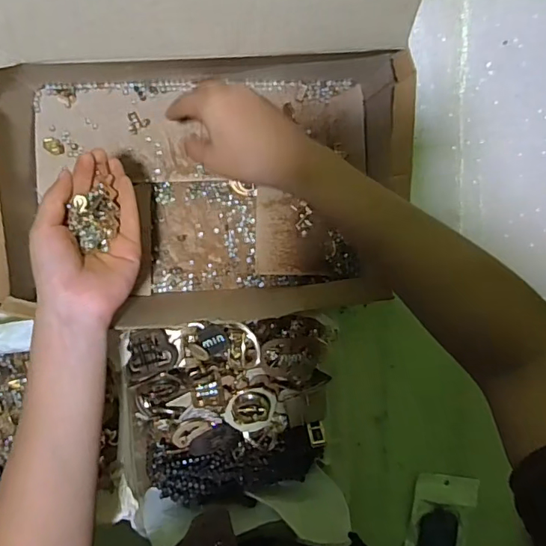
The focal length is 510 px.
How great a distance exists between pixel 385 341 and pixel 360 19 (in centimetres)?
29.3

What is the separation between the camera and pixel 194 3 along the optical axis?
0.36 meters

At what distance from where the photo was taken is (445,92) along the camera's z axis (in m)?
0.52

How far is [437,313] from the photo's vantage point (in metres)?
0.34

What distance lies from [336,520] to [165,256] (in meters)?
0.29

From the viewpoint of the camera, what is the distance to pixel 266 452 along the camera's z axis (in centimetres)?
48.2

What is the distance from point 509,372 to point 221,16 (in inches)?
12.02

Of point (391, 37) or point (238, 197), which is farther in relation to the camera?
point (238, 197)

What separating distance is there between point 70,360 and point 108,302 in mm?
48

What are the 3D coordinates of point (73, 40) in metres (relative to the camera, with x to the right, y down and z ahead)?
(-0.143, -0.167, 0.364)

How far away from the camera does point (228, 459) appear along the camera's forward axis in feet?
1.54

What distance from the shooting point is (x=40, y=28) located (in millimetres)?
354

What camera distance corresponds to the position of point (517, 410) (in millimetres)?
308

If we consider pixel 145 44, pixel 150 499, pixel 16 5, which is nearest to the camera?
pixel 16 5

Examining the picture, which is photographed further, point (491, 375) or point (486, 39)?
point (486, 39)

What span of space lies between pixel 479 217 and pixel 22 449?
18.21 inches

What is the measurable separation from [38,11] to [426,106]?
35.7 centimetres

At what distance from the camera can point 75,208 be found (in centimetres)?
38.4

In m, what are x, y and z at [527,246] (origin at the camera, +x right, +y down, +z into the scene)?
(0.264, -0.027, 0.541)

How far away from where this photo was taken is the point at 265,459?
480mm

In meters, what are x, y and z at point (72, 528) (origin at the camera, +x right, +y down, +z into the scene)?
(-0.135, 0.172, 0.333)

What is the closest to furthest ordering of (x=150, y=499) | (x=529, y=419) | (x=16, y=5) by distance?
(x=529, y=419) < (x=16, y=5) < (x=150, y=499)
